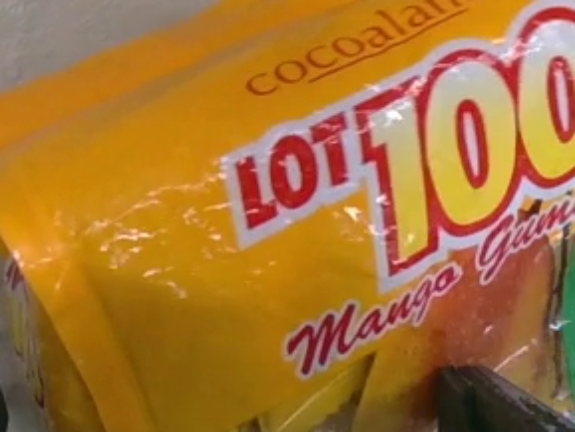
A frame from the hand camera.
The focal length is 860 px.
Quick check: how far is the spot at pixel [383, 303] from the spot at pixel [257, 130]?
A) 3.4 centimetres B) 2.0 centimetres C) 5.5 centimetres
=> A) 3.4 centimetres
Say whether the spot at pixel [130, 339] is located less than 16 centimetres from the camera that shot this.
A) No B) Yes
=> B) Yes
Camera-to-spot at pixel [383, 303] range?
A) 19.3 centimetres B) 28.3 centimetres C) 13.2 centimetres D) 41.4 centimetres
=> C) 13.2 centimetres
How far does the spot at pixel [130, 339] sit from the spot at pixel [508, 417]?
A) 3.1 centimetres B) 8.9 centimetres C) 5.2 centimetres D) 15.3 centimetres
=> C) 5.2 centimetres
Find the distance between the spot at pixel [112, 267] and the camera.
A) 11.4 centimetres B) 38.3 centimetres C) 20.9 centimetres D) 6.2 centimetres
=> A) 11.4 centimetres
